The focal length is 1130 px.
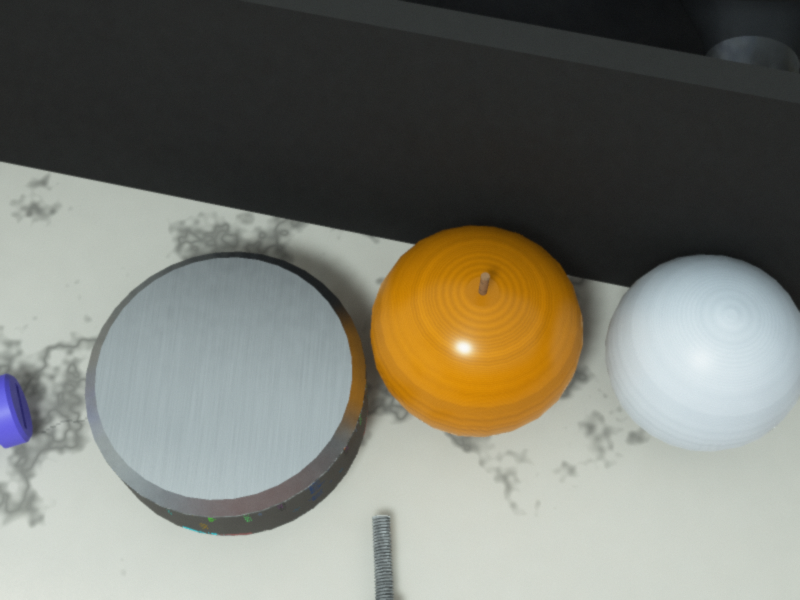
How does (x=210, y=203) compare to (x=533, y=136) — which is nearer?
(x=533, y=136)

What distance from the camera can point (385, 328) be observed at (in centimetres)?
33.4

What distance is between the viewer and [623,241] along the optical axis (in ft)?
1.18

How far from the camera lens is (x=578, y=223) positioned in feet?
1.17

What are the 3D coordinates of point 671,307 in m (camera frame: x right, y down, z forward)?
(0.078, 0.002, 0.325)

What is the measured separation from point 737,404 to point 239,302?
150 millimetres

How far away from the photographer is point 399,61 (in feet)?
0.98

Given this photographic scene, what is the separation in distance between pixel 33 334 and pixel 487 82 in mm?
182

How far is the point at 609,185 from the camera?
33.1 centimetres

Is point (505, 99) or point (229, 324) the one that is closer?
point (505, 99)

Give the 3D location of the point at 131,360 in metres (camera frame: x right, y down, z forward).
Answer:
(-0.081, 0.018, 0.341)

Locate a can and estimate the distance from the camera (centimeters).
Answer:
[229,393], 33.7 centimeters

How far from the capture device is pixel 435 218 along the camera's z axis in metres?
0.37

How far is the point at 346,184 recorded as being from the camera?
0.37 meters

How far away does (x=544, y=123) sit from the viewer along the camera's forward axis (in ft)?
1.02

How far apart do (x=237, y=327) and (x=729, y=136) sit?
153 millimetres

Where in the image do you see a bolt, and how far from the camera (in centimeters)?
(382, 557), 34.5 centimeters

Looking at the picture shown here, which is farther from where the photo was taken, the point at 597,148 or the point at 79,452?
the point at 79,452

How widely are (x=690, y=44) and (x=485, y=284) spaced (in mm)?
167
